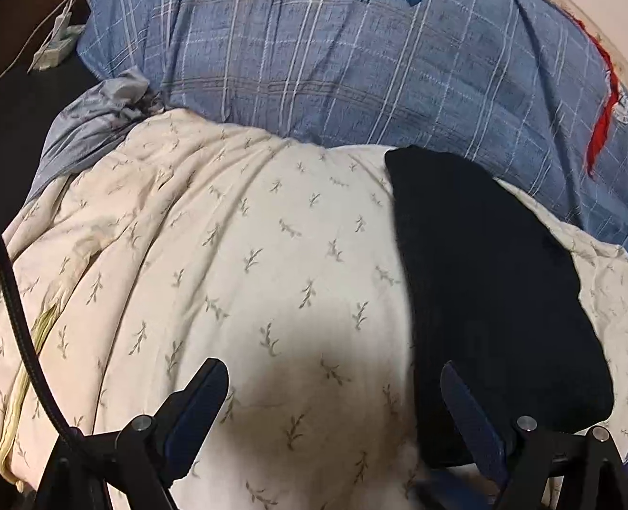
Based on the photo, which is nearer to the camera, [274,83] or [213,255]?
[213,255]

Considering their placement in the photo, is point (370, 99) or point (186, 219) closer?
point (186, 219)

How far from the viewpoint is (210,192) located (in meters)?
0.29

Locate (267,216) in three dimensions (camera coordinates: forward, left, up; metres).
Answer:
(0.289, 0.046, 0.038)

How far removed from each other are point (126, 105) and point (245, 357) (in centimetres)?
41.7

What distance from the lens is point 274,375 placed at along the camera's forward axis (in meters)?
0.20

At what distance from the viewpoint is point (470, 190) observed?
311mm

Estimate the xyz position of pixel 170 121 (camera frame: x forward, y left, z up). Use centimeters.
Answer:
(37.9, 21.9, 20.5)

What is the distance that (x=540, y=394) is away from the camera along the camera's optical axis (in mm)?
178

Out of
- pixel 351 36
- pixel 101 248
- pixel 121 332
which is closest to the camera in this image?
pixel 121 332

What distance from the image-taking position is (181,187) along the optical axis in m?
0.29

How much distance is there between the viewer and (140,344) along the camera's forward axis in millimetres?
182

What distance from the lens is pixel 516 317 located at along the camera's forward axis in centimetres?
21.8

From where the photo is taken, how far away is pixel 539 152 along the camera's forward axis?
0.41 m

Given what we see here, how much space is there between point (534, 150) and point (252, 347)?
1.816 feet

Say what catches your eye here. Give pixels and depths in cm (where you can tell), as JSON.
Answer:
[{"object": "white plug strip", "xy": [55, 39]}, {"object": "cream leafy quilt", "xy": [226, 267], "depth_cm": 24.0}, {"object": "blue checked cover", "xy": [340, 77], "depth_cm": 37.8}]

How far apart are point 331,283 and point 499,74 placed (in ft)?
1.48

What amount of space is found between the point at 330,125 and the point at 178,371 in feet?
1.28
